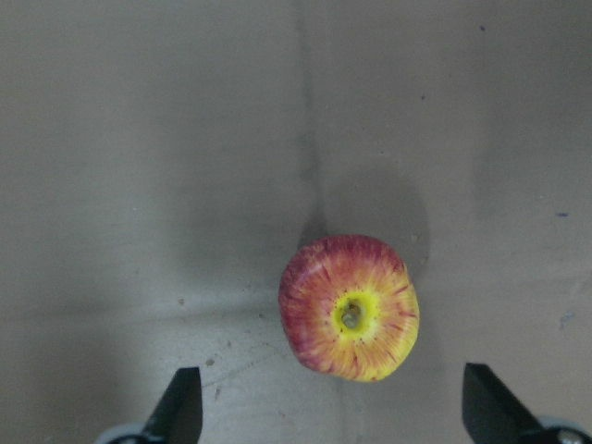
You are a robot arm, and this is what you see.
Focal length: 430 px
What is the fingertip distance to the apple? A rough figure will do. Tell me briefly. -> The distance separating the apple from the fingertips is 4 centimeters.
